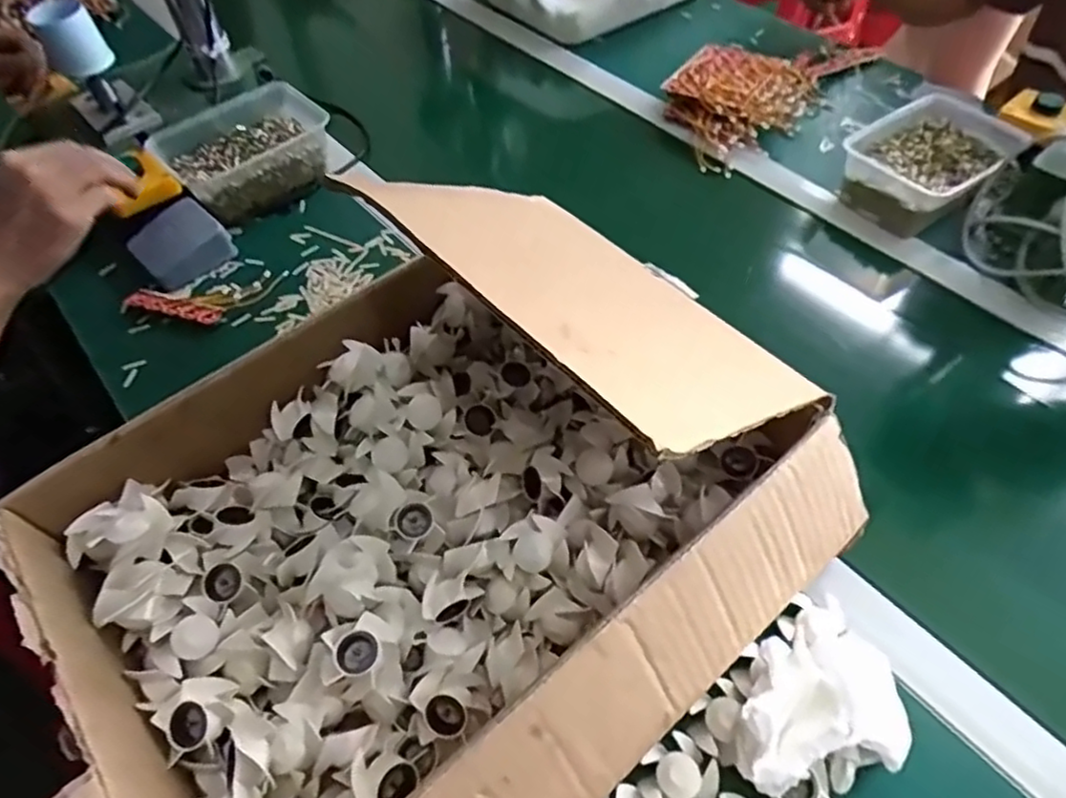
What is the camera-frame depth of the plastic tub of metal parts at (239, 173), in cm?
69.5
